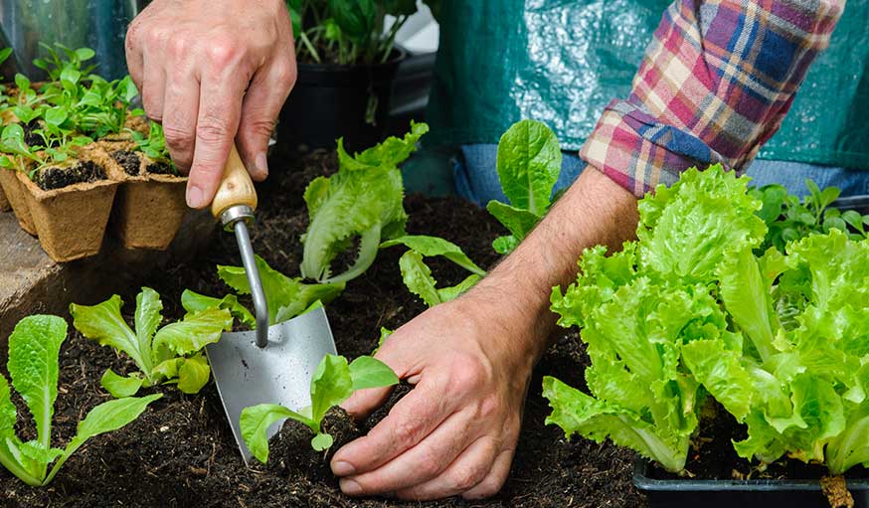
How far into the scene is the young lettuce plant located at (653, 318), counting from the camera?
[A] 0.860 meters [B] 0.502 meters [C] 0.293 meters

A

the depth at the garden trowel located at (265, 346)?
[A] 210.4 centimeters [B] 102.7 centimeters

B

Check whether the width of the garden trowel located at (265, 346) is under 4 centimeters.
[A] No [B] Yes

A

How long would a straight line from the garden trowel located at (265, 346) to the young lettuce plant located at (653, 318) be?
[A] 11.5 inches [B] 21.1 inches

A

